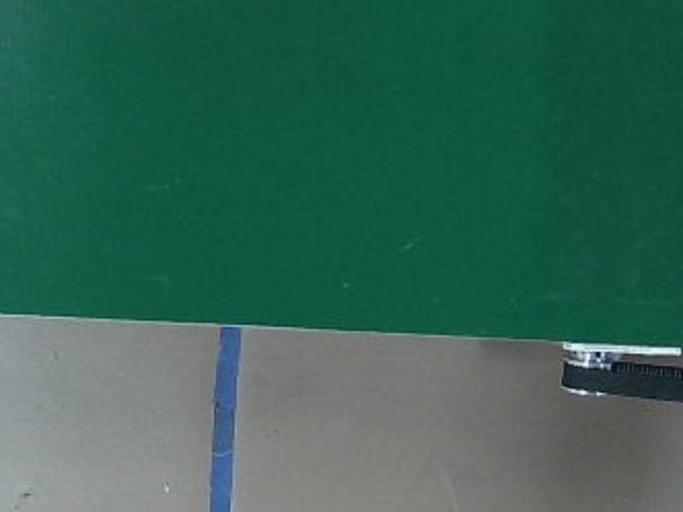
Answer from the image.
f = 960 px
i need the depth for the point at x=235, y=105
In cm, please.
about 36.1 cm
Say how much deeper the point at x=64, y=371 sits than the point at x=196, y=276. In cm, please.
about 7.0 cm
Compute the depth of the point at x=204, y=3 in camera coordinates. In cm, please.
about 35.7 cm
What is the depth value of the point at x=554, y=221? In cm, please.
about 37.9 cm
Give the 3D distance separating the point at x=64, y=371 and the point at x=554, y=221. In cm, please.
about 22.7 cm
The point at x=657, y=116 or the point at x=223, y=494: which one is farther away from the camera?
the point at x=223, y=494
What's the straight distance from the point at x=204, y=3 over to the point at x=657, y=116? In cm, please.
about 17.5 cm
